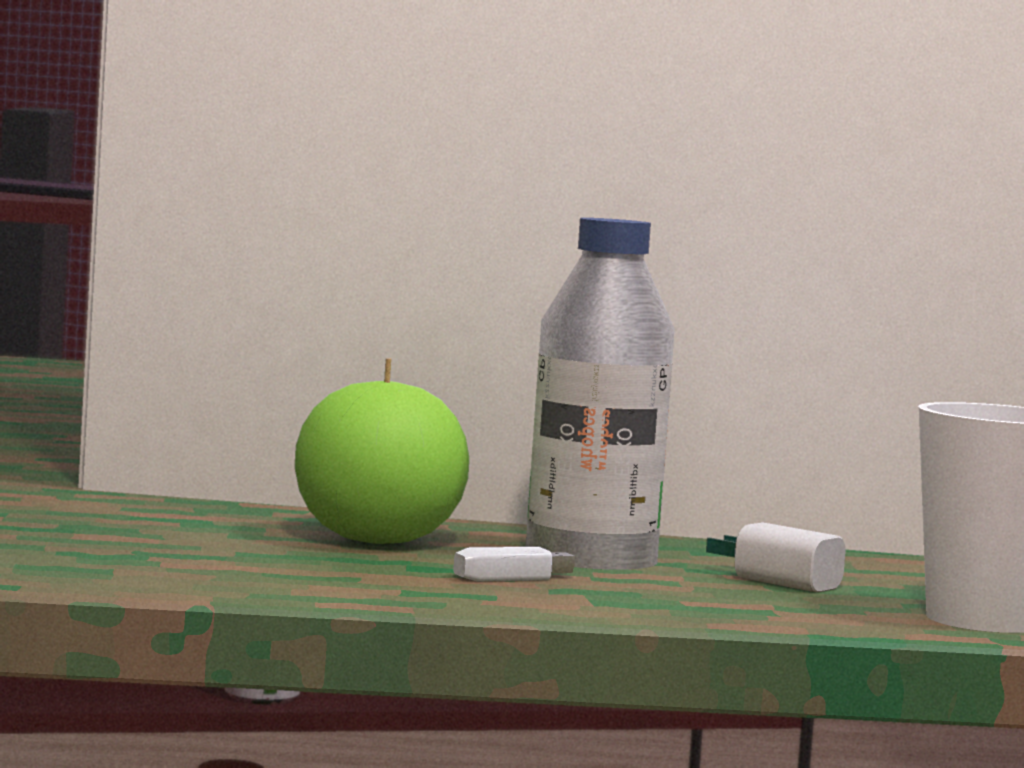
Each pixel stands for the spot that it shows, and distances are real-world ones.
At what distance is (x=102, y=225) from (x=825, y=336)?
331 millimetres

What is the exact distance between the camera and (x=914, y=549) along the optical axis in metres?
1.221

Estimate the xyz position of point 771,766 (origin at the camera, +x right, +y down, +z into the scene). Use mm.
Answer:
(381, 562, 3980)

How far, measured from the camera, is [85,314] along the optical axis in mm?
5639

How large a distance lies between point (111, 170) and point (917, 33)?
1.205 feet

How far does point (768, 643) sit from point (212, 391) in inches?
13.47

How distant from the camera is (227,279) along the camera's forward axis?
1.231m

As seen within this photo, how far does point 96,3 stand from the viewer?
18.301 feet

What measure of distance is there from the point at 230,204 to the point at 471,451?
15.6 centimetres

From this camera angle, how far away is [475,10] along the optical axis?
121.1 centimetres

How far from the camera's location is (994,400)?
1211 millimetres

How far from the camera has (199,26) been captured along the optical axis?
1221 mm

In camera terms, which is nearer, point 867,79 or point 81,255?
point 867,79

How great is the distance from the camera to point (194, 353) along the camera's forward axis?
4.055 ft

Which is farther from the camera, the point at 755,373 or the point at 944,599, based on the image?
the point at 755,373

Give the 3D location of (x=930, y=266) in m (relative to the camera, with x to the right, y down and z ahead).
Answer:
(0.187, -0.052, 1.208)

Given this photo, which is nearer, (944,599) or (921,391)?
(944,599)
